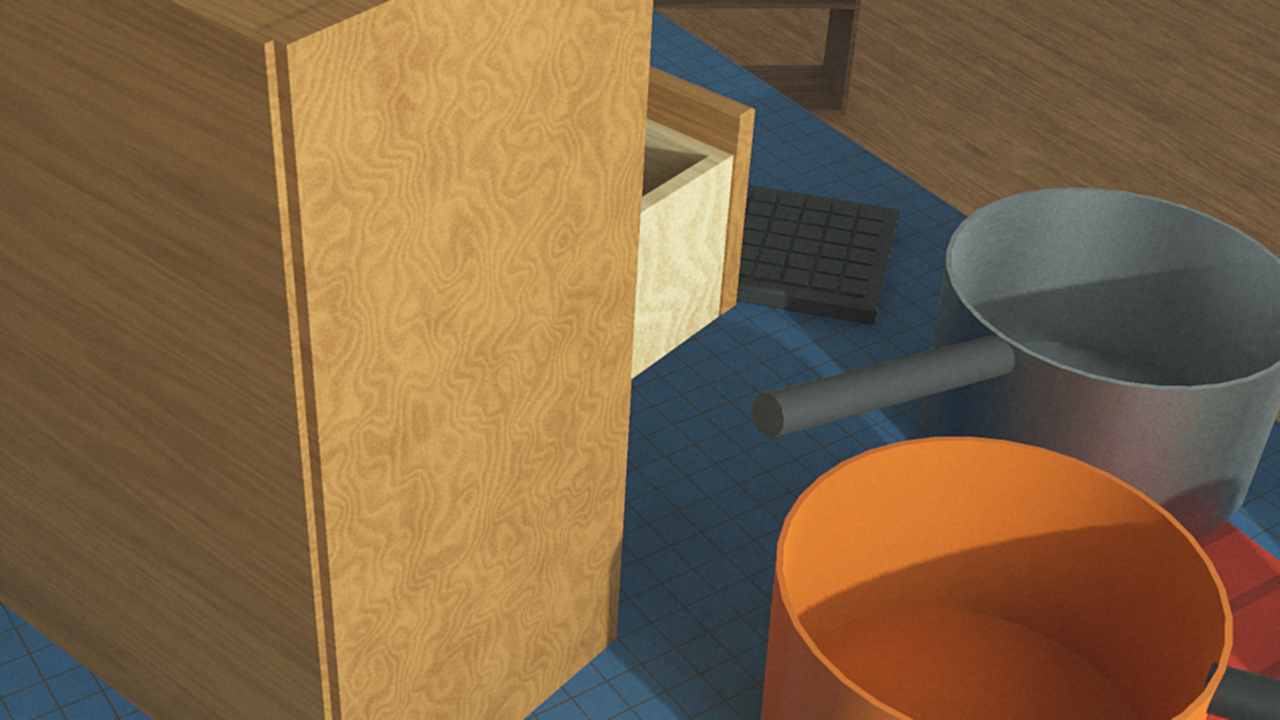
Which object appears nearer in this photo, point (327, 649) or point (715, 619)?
point (327, 649)

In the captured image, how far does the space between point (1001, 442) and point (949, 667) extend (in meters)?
0.121

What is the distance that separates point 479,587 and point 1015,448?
0.274 meters

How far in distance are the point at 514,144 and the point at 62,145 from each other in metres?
0.165

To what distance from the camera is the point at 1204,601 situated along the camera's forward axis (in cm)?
77.8

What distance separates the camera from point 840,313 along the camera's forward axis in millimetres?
1115

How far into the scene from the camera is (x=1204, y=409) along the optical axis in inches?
35.14

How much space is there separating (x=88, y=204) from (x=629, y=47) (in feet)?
0.699

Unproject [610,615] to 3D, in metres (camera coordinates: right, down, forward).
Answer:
(-0.015, 0.129, 0.865)

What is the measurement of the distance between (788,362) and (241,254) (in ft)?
1.788

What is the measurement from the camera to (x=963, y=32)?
3.126m

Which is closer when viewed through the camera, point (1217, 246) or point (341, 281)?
point (341, 281)

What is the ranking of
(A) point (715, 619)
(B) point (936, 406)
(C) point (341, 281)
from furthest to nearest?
(B) point (936, 406)
(A) point (715, 619)
(C) point (341, 281)

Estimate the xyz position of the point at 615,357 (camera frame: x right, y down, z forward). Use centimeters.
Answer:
(-1.1, -0.1, 76.2)

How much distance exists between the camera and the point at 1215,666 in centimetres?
72.7

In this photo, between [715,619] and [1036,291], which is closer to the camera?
[715,619]

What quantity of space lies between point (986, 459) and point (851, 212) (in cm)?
38.2

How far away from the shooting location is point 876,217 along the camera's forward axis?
1191 mm

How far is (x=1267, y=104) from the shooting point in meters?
2.956

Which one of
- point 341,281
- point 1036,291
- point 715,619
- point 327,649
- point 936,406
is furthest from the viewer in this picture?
point 1036,291

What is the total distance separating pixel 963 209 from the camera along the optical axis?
2.628m

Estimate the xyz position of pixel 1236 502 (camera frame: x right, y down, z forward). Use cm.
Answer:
(33.7, 8.0, 97.0)

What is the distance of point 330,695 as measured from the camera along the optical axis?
70.2cm
